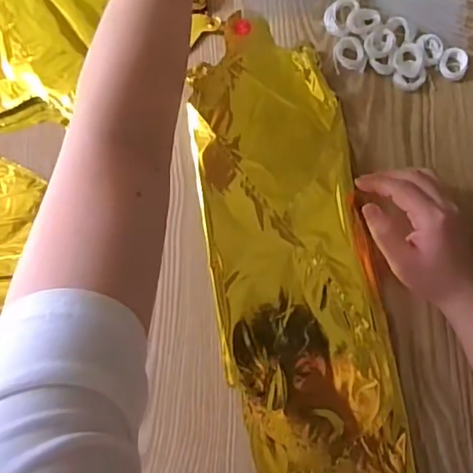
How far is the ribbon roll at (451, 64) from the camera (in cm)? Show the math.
Endpoints: (453, 47), (453, 81)
True size: about 3.1 cm
Apparent size = 81 - 47 = 34 px
Focal length: about 520 px
Distance from the camera = focal length * true size / apparent size = 520 * 3.1 / 34 = 47.4 cm
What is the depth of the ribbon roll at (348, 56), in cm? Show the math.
Endpoints: (350, 35), (350, 71)
True size: about 3.1 cm
Apparent size = 71 - 35 = 36 px
Distance from the camera = focal length * true size / apparent size = 520 * 3.1 / 36 = 44.8 cm
